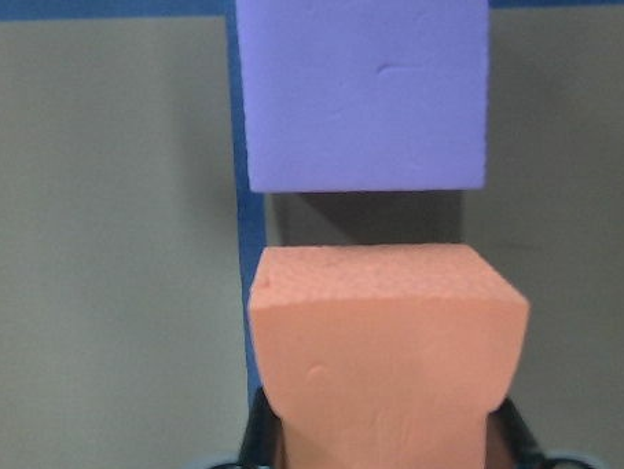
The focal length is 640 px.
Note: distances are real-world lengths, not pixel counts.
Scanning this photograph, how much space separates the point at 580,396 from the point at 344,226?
0.368 feet

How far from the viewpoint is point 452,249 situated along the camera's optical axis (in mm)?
175

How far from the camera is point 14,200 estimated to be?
232mm

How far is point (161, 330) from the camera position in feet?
0.787

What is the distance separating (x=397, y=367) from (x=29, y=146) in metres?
0.161

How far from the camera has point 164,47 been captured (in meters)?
0.220

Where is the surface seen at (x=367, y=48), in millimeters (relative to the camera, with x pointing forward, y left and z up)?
(156, -13, 44)

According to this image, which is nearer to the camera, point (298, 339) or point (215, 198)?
point (298, 339)

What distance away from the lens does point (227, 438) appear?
24.8 cm

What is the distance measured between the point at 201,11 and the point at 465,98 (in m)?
0.104

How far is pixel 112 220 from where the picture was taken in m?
0.232

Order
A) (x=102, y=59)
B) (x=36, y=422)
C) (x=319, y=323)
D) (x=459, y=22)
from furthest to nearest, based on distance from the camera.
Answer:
(x=36, y=422) → (x=102, y=59) → (x=459, y=22) → (x=319, y=323)

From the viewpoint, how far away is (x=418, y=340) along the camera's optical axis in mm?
133

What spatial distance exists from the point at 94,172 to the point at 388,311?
139mm

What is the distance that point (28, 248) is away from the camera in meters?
0.236

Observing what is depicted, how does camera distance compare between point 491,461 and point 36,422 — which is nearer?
point 491,461

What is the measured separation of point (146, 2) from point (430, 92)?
11.2cm

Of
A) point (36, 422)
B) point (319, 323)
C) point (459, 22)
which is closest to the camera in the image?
point (319, 323)

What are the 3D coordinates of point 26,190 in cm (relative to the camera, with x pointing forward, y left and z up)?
(23.1, 10.1, 1.5)

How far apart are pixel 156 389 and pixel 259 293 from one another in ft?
0.408

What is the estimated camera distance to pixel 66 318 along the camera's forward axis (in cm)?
24.0

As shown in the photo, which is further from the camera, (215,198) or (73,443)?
(73,443)

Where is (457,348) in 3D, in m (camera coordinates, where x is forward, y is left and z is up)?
(0.133, -0.030, -0.024)
